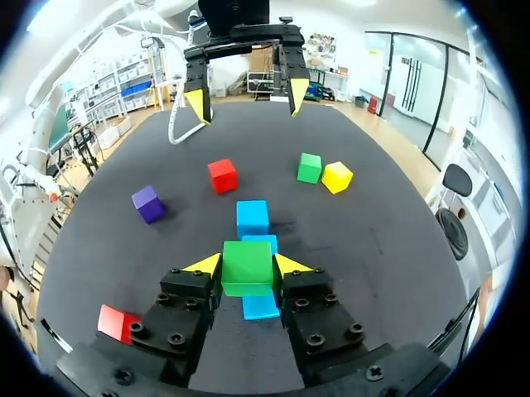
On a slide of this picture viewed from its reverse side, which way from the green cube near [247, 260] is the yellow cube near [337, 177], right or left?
Left.

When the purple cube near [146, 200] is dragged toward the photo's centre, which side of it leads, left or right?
Right.

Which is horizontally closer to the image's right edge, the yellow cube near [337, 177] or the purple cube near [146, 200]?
The yellow cube.

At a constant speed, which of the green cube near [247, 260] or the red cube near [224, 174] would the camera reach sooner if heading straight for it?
The green cube.

